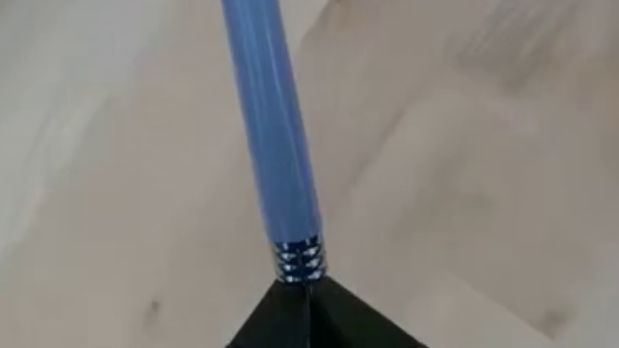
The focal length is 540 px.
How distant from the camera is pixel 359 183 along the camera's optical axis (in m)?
0.202

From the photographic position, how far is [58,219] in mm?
197

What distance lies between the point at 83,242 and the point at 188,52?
0.083 m

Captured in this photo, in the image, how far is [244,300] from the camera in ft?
0.661

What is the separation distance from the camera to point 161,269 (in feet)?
0.655

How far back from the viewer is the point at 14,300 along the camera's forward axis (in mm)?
197

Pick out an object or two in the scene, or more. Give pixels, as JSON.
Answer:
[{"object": "blue-handled utensil", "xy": [259, 82]}]

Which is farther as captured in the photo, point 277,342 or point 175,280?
point 175,280

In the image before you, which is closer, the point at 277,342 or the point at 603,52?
the point at 277,342

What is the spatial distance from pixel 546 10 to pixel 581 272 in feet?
0.314

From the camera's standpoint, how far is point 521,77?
203 mm

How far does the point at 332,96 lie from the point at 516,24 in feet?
0.229

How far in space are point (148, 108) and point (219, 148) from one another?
31mm

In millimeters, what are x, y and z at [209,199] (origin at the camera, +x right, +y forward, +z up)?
(-38, 199, -10)

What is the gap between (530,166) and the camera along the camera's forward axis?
204 millimetres

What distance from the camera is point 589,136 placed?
205 millimetres

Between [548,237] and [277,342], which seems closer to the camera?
[277,342]

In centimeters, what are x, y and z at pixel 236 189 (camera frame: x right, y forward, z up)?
(-2.8, 20.0, -0.6)
